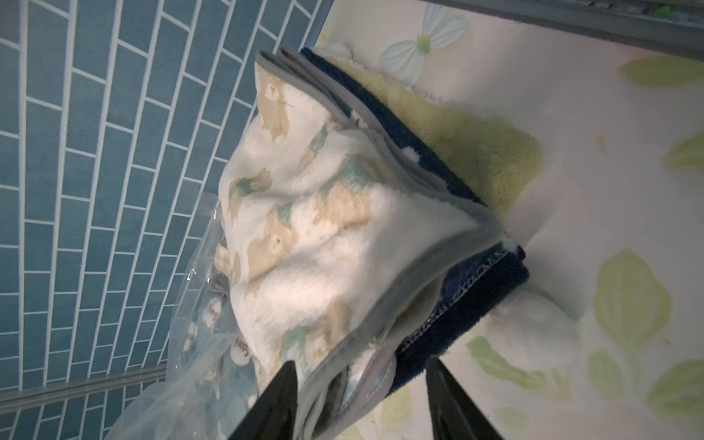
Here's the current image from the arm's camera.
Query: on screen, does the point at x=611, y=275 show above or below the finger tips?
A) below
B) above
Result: B
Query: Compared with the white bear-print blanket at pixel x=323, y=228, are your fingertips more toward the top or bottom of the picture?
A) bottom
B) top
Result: A
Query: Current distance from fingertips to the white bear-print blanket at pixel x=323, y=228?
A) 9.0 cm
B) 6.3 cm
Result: A
